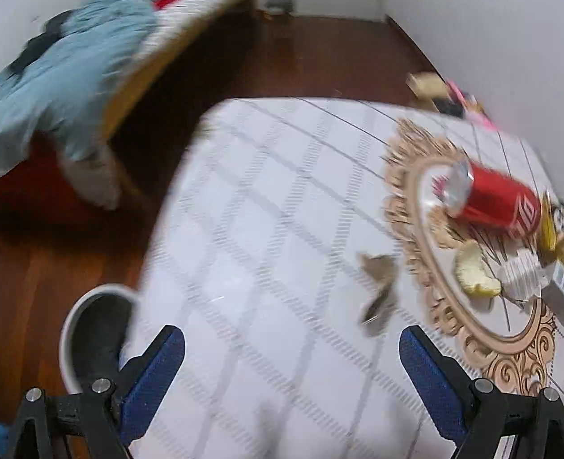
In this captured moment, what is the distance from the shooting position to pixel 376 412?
17.7 cm

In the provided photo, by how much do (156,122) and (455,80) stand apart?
141.3 cm

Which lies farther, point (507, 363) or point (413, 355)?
point (507, 363)

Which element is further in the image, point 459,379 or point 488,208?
point 488,208

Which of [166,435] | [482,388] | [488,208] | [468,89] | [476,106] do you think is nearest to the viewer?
[482,388]

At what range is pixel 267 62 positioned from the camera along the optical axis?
4.358 ft

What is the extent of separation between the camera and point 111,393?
0.198 feet

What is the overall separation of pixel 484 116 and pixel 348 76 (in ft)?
2.330

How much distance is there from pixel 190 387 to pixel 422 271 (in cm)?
23.6

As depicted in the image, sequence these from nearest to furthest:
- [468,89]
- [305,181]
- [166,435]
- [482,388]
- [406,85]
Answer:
[482,388]
[166,435]
[305,181]
[468,89]
[406,85]

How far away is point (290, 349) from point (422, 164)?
26.6 cm

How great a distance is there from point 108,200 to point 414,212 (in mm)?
695

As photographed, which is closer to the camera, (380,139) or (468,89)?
(380,139)

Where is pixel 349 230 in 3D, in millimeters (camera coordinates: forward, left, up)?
(265, -67, -1)

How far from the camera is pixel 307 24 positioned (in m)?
1.719

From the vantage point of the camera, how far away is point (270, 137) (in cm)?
34.0

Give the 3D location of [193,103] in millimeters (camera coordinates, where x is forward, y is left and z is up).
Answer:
(1150, 417, 595)

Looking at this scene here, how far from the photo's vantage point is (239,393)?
0.635ft

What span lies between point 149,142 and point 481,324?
121.4 centimetres

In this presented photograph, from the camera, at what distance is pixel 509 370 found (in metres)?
0.173

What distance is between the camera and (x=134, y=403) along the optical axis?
0.205 ft

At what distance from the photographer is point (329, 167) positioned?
30.8 cm

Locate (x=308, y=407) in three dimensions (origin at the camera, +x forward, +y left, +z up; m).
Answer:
(0.185, -0.020, -0.140)
